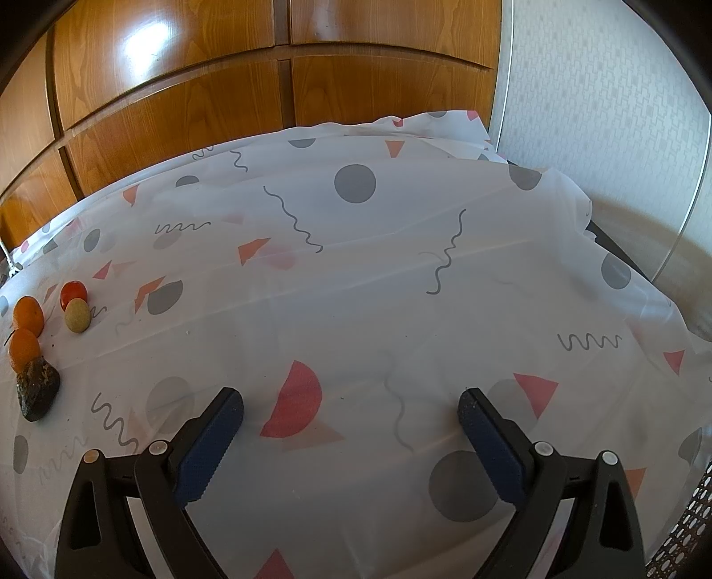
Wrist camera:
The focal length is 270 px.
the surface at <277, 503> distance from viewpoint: 3.2 inches
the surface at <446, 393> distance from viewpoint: 4.5 inches
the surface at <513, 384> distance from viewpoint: 4.5 inches
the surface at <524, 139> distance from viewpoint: 13.8 inches
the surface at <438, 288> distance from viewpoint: 6.0 inches
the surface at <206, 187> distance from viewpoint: 8.8 inches
